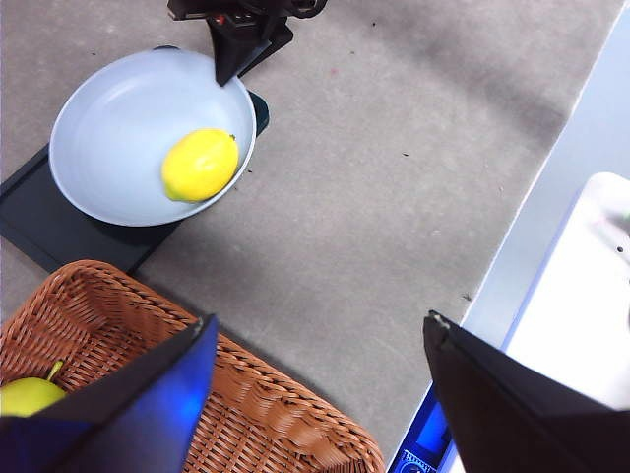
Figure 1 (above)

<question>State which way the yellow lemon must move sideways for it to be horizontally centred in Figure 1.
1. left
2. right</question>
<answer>2</answer>
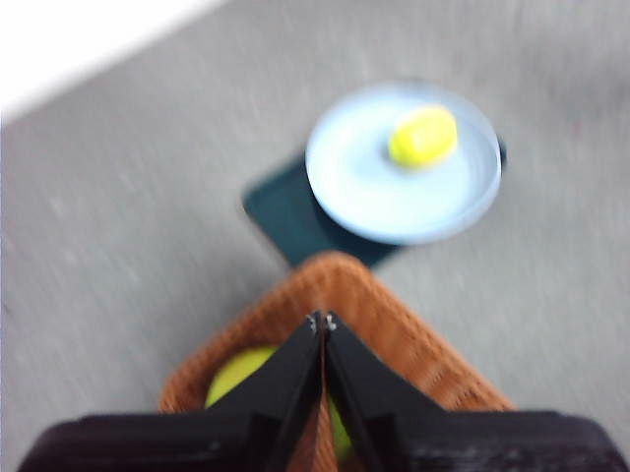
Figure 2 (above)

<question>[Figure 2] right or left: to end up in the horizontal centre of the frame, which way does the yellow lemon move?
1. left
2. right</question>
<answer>1</answer>
